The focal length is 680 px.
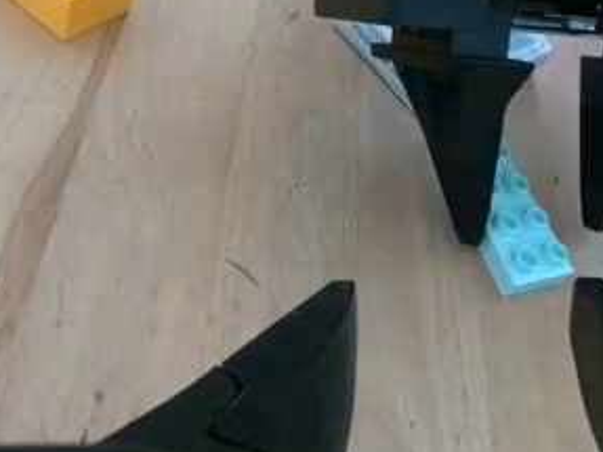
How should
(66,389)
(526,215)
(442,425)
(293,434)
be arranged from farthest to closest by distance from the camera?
(526,215) → (442,425) → (66,389) → (293,434)

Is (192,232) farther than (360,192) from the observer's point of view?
No

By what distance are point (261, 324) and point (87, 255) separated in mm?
53

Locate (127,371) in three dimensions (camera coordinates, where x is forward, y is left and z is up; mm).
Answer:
(188, 44, -38)

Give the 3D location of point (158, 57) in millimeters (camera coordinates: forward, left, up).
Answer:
(252, 50, 61)

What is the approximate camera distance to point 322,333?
84 millimetres

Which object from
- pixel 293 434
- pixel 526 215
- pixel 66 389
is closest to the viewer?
pixel 293 434

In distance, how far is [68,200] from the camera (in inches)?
8.25

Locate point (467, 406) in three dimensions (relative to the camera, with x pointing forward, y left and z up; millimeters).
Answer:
(214, -53, -57)

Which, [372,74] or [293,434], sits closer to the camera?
[293,434]

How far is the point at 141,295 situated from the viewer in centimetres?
20.1

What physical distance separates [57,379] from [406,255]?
0.117 metres

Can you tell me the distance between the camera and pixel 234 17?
0.907 ft

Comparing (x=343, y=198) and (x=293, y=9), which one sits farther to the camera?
(x=293, y=9)

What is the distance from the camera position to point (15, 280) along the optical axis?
0.192 meters

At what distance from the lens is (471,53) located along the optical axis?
0.196m

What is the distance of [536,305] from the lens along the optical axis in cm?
24.7

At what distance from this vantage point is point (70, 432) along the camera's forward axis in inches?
6.94

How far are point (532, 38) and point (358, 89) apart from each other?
0.100 meters

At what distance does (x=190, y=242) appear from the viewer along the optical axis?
0.215 m

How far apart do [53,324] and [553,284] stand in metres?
0.174

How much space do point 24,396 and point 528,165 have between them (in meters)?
0.212
